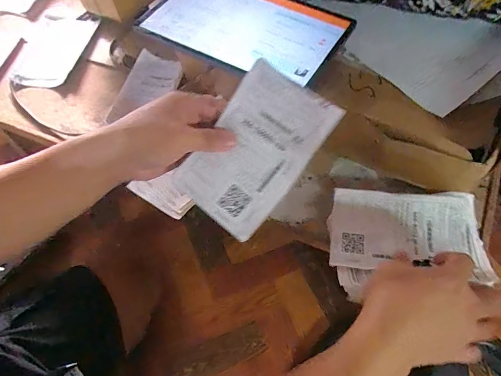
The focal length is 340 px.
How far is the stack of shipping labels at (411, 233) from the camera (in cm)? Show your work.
Edge pixels: (328, 263), (491, 264)
Physical span ≈ 18.2 cm
Apparent span = √((491 - 328)² + (264 - 263)²) = 163 px
Depth = focal length · physical span / apparent span = 340 · 18.2 / 163 = 38.0 cm
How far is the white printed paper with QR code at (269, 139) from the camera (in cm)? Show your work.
Edge pixels: (301, 86), (207, 215)
Physical span ≈ 15.2 cm
Apparent span = √((301 - 207)² + (215 - 86)²) = 160 px
Depth = focal length · physical span / apparent span = 340 · 15.2 / 160 = 32.3 cm
